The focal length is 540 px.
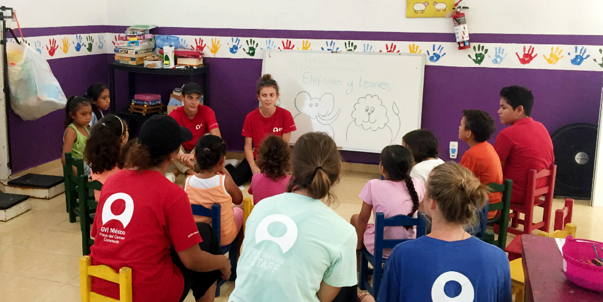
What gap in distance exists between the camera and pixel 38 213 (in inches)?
151

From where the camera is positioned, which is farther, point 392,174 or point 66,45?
point 66,45

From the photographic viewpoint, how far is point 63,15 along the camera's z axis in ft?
15.8

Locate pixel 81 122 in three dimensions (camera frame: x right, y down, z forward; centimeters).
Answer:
(-158, -21, 387)

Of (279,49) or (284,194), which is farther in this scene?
(279,49)

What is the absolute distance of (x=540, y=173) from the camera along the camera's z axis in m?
3.27

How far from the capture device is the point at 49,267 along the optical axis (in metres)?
2.99

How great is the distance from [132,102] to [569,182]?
398cm

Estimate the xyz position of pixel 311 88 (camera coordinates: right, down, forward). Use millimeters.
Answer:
(94, -573, 4965)

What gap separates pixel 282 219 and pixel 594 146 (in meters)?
3.67

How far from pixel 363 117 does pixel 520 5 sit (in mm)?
1583

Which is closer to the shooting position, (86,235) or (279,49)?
(86,235)

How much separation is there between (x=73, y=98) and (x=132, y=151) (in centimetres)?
234

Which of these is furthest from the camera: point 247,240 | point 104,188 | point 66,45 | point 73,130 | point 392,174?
point 66,45

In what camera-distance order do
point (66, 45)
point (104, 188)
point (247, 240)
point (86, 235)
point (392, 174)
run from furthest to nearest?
point (66, 45) → point (86, 235) → point (392, 174) → point (104, 188) → point (247, 240)

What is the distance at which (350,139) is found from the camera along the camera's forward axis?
4.96 meters

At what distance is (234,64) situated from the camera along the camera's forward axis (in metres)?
5.18

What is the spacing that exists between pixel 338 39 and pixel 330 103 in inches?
22.8

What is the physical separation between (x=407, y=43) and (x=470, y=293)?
3.50 meters

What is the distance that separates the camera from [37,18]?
450 cm

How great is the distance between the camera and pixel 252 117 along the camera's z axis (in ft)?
15.0

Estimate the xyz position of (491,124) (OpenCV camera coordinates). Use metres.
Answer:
(1.12, -0.16, 3.16)

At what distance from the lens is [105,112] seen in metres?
5.47
